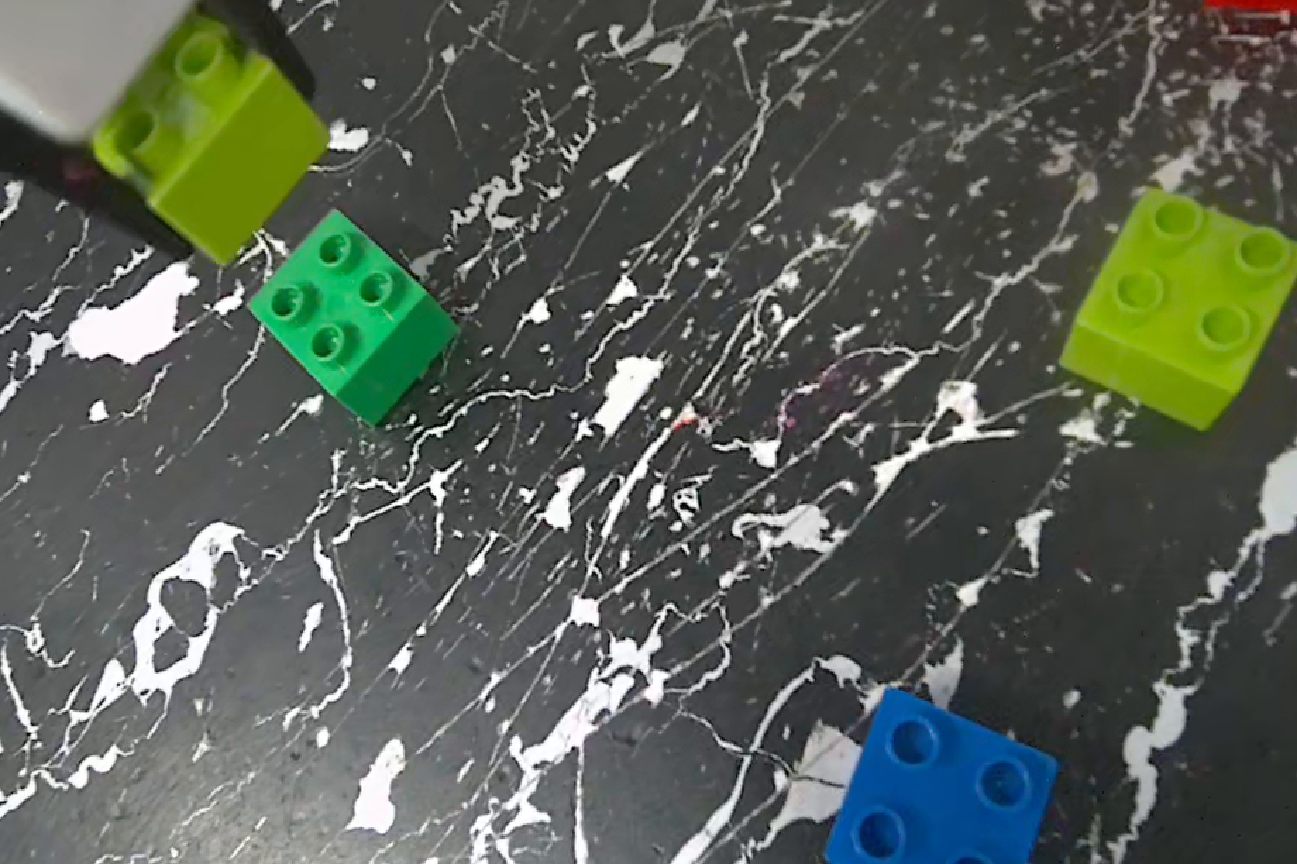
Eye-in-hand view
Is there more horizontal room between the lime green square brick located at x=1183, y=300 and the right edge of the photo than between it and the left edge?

no

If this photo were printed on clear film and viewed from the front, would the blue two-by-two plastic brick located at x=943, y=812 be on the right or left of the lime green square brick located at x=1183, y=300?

left

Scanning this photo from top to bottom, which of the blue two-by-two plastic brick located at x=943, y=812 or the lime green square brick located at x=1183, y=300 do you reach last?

the blue two-by-two plastic brick

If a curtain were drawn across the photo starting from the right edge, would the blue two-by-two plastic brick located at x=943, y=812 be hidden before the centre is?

yes

